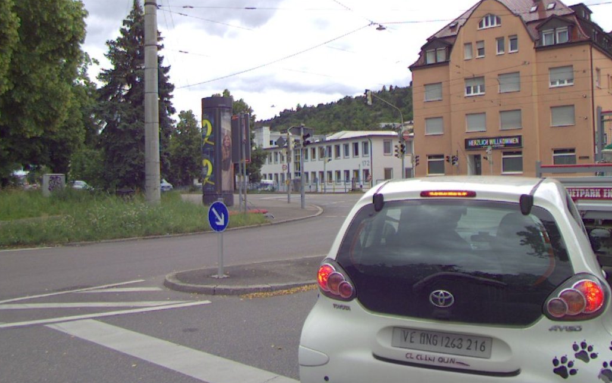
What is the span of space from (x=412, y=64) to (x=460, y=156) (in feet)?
32.7

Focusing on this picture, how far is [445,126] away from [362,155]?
17.9 meters

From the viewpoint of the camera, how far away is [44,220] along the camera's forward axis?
17.1m

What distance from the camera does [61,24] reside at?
57.7ft

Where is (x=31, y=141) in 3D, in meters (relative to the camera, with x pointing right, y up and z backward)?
(-16.58, 2.89, -33.80)

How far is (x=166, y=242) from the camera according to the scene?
13.2 meters

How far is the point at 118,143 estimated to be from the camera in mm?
30197

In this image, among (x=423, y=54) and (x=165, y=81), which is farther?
(x=423, y=54)

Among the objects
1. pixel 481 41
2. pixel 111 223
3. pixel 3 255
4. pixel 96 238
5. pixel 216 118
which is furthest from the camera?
pixel 481 41

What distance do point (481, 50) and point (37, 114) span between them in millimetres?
44611

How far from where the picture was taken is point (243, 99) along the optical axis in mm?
78840

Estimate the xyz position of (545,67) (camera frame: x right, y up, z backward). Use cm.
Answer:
(2011, 1025, -5183)

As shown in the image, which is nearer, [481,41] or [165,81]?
[165,81]

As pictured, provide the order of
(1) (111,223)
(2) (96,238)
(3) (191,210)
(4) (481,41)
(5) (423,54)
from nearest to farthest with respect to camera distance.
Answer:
(2) (96,238)
(1) (111,223)
(3) (191,210)
(4) (481,41)
(5) (423,54)

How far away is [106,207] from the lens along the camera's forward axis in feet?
61.4

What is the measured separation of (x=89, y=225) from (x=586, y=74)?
151ft

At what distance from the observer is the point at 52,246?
1287cm

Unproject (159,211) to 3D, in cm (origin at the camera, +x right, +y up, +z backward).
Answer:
(-472, -62, -1842)

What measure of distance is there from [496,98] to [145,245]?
154 ft

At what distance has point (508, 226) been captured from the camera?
127 inches

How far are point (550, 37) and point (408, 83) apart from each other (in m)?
12.9

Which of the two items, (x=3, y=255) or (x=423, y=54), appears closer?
(x=3, y=255)

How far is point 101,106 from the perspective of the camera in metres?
29.8
